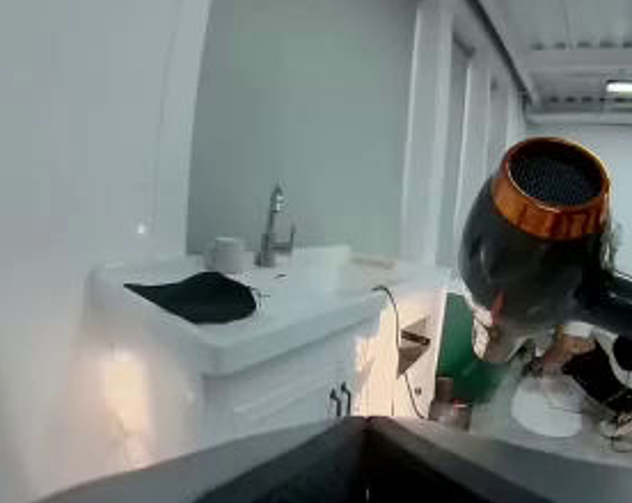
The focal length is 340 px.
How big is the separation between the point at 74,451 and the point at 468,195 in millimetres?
2959

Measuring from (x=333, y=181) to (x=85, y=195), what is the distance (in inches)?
41.58

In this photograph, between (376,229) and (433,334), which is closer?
(433,334)

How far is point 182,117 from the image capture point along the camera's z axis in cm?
87.7

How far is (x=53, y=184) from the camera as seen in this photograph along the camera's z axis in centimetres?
67.4

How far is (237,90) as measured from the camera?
1.115 meters

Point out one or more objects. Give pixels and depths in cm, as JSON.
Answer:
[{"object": "dryer", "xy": [543, 222], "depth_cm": 14.7}, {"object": "bag", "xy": [195, 298], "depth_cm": 64.3}]

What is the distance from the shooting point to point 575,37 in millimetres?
2471

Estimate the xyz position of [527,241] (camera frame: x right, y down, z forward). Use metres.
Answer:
(0.109, -0.005, 0.158)

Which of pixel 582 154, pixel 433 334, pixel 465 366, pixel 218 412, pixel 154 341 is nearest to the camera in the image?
pixel 582 154

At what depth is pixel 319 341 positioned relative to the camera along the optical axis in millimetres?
664

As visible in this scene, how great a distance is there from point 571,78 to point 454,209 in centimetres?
268.2

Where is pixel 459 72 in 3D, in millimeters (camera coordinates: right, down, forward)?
(1179, -1536, 2564)

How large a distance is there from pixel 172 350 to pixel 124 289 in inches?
9.15

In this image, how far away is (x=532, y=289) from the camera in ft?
0.570

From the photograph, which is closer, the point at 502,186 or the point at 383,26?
the point at 502,186

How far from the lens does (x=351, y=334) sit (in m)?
0.747

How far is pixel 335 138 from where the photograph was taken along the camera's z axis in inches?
60.88
